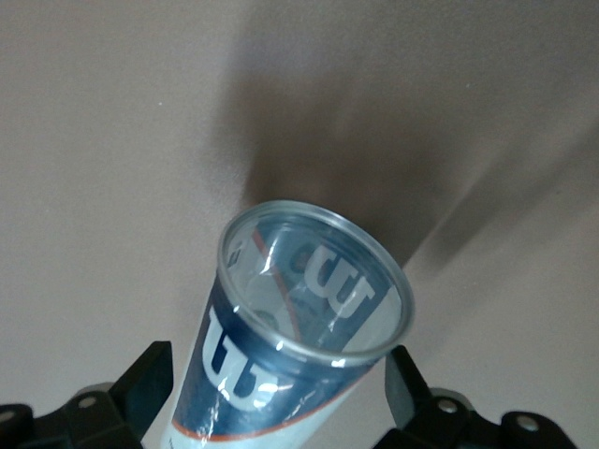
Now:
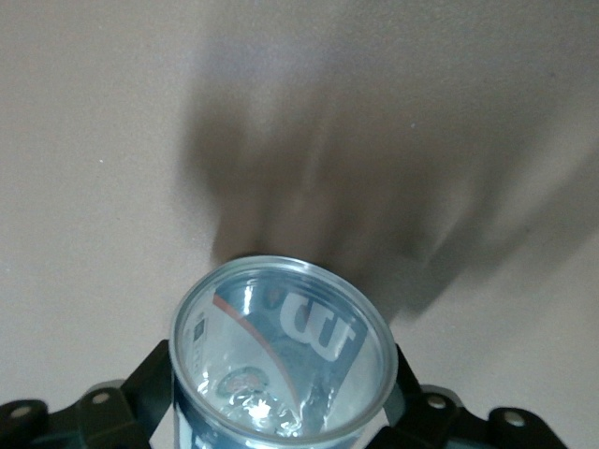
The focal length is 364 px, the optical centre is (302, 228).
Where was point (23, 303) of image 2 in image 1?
[58, 245]
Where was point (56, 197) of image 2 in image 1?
[107, 139]
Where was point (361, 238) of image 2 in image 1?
[397, 192]
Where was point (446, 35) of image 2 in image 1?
out of view
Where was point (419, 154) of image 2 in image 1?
[461, 113]
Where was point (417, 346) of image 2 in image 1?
[434, 299]
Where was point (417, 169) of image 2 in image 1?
[458, 127]
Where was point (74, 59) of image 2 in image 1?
[147, 1]
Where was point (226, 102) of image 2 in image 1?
[289, 53]
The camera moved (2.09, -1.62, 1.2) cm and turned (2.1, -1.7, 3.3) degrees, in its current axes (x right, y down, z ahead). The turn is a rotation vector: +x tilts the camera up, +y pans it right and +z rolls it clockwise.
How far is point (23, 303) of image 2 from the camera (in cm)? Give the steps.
Same point in image 1: (58, 245)
Lens distortion: small
With the camera's turn undone = (58, 245) rotated by (-2.1, 1.7, -3.3) degrees = (74, 271)
Shift in x = 74 − 23 = 51 px
Pixels from centre = 74 − 302 = -228 px
Depth = (focal length × move right − pixels from centre × move ahead) / shift = (364 × 2.09 − (-228) × 1.2) / 51 = (760.76 − (-273.6)) / 51 = 1034.36 / 51 = 20.3 cm
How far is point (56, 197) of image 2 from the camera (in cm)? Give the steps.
Same point in image 1: (107, 139)
Lens distortion: small
With the camera's turn undone = (107, 139) rotated by (-2.1, 1.7, -3.3) degrees = (118, 165)
Shift in x = 118 − 56 = 62 px
Pixels from centre = 118 − 302 = -184 px
Depth = (focal length × move right − pixels from centre × move ahead) / shift = (364 × 2.09 − (-184) × 1.2) / 62 = (760.76 − (-220.8)) / 62 = 981.56 / 62 = 15.8 cm
